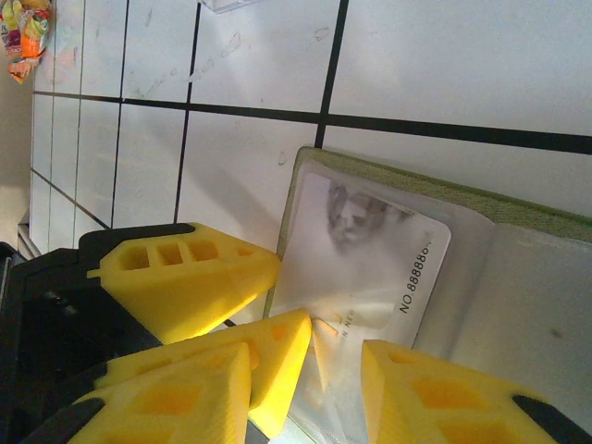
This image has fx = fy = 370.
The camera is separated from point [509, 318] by 85 millimetres.
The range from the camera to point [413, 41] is 108 millimetres.
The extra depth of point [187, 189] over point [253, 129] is 41 millimetres.
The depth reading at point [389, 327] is 107 millimetres.
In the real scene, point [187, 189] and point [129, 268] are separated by 82 millimetres, point to point.
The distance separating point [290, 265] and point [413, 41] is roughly 84 millimetres.
